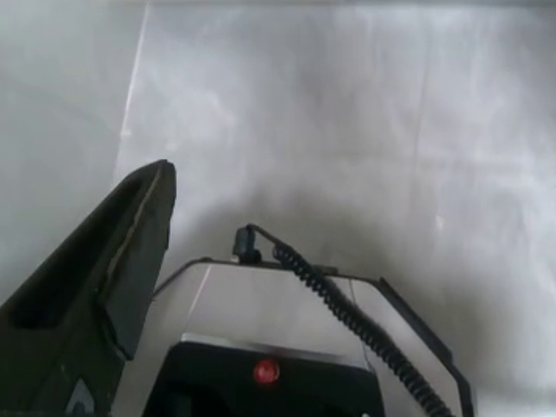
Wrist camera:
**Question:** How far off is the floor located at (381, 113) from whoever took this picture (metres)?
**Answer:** 0.819 m

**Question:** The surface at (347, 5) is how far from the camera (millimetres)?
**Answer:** 852 mm

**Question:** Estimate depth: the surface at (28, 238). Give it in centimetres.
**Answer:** 84.1 cm

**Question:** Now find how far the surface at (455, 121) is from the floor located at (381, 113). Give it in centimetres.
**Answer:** 11.8 cm

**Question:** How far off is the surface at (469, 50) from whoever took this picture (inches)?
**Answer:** 30.5 in

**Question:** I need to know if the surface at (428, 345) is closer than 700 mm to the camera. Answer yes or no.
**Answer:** yes

